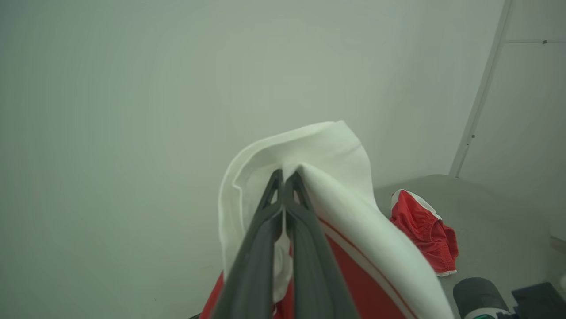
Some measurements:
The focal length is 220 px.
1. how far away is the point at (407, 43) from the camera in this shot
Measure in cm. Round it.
The camera is 70 cm from the point at (407, 43).
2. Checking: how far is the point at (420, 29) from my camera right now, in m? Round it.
The depth is 0.71 m.
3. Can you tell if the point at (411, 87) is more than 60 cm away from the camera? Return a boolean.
true
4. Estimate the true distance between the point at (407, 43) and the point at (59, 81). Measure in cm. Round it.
~90 cm
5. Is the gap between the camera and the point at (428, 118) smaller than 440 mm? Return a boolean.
false
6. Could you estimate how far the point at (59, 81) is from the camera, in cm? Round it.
It's 29 cm away.
